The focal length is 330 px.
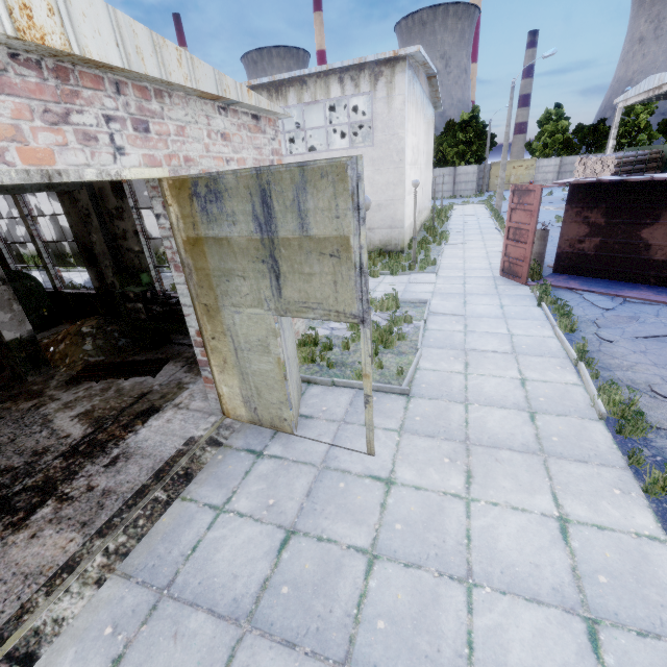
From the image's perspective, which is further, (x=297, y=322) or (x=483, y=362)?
(x=297, y=322)

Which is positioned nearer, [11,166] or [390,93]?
[11,166]

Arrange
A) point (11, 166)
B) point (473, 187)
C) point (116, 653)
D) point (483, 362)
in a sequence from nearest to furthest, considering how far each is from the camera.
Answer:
point (11, 166)
point (116, 653)
point (483, 362)
point (473, 187)

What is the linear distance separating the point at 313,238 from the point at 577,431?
488cm

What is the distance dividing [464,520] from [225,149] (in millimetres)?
6343

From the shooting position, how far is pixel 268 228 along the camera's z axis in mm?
3936

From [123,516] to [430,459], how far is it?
4168 mm

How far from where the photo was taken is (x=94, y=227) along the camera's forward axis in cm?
910

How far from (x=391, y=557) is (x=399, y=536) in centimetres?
26

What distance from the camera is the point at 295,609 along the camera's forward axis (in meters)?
3.28

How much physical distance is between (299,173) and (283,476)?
12.9 ft

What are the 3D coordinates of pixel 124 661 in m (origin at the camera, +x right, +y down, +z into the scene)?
(-1.89, 2.97, 3.02)

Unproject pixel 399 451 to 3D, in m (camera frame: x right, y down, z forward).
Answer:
(0.99, 1.77, 5.00)

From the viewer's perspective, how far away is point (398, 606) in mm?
3229

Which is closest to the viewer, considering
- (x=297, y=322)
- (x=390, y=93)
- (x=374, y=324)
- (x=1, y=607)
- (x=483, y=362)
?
(x=1, y=607)

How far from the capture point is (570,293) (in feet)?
33.4

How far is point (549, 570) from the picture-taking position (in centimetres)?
340

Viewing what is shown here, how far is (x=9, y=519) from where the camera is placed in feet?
14.3

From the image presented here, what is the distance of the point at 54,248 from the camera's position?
82.1 feet

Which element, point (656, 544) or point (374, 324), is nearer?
point (656, 544)

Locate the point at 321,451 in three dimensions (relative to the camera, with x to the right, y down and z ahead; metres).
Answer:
(-0.18, 1.82, 5.13)

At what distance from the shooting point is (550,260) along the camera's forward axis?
13.7m

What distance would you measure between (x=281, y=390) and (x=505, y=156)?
28482mm
